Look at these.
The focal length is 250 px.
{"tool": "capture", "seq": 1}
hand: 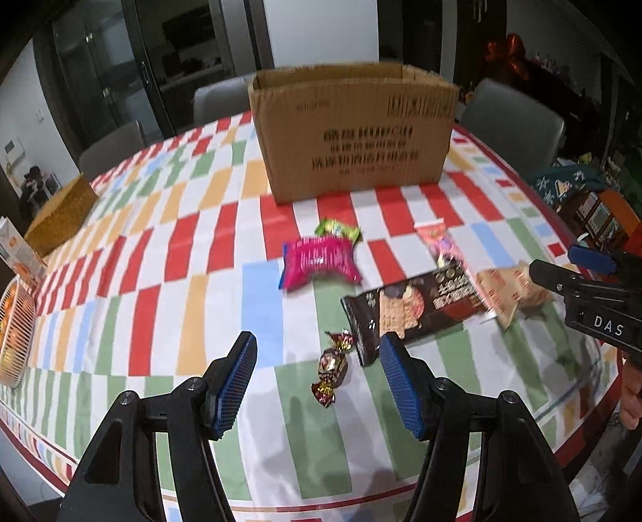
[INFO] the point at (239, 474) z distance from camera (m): 0.139
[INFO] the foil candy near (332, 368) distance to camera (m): 0.170
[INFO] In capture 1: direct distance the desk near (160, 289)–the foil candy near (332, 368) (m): 0.217
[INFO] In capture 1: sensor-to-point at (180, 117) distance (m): 2.516
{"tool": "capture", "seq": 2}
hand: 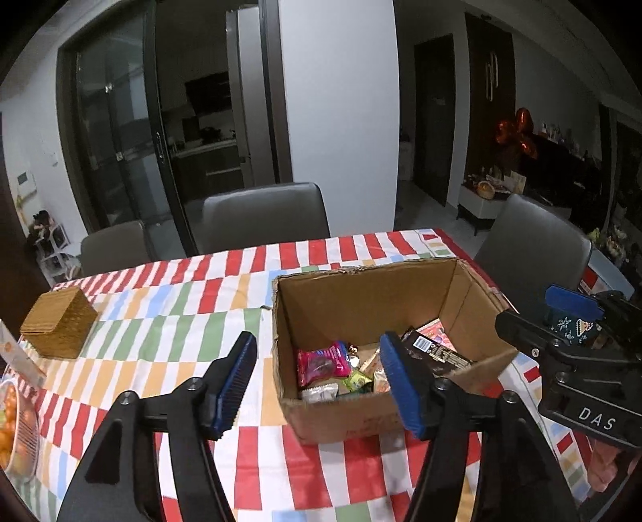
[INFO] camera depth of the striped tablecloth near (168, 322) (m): 0.420
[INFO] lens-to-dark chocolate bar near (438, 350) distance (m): 0.284
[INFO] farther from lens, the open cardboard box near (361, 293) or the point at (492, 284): point at (492, 284)
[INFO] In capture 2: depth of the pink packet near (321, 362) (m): 0.308
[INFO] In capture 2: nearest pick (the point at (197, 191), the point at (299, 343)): point at (299, 343)
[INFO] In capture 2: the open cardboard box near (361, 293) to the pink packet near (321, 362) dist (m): 0.104
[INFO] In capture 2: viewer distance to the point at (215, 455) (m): 0.229
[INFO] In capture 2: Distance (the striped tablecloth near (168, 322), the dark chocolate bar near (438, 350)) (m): 0.471
